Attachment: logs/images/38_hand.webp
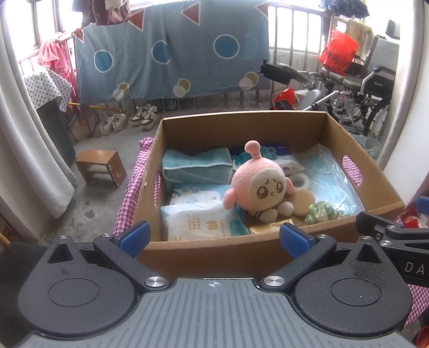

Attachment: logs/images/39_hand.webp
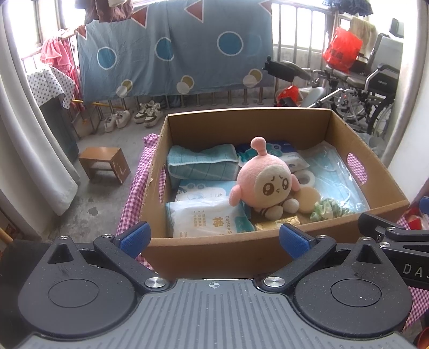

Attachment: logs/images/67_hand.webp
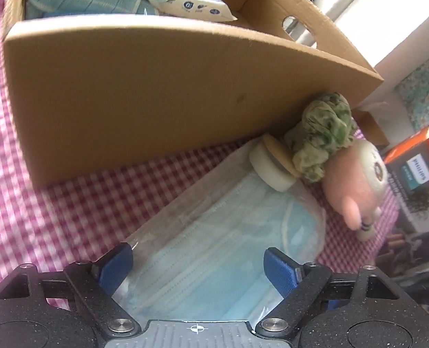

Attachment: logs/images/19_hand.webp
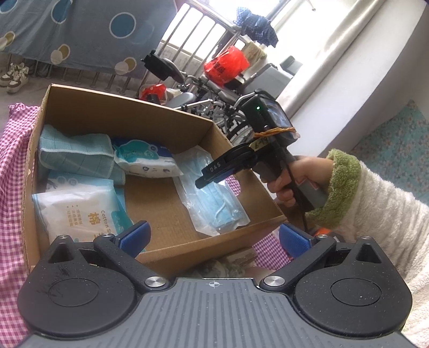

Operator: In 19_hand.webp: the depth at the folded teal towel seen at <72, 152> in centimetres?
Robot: 22.6 cm.
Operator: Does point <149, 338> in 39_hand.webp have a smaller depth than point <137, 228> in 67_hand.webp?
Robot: Yes.
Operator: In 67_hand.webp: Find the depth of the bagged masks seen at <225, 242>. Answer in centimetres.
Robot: 18.2 cm.
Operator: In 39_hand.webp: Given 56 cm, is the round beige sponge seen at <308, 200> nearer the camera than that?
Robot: Yes.
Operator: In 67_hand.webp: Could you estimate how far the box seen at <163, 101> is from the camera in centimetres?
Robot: 12.4 cm.
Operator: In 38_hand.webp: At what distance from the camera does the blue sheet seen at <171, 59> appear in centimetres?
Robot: 136.4 cm.
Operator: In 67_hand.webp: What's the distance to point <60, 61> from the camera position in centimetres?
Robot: 7.0 cm.
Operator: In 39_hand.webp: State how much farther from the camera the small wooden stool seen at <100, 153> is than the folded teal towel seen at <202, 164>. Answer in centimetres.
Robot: 63.6 cm.
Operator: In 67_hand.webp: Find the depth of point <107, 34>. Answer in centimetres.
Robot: 7.2 cm.
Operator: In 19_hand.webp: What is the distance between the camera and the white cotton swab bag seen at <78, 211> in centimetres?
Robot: 20.0 cm.
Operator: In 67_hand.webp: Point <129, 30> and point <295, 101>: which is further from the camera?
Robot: Point <295, 101>.
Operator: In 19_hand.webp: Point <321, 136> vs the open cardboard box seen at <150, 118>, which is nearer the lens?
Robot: The open cardboard box seen at <150, 118>.
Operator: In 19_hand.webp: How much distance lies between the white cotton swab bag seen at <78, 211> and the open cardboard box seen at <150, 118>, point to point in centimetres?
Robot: 21.9 cm.
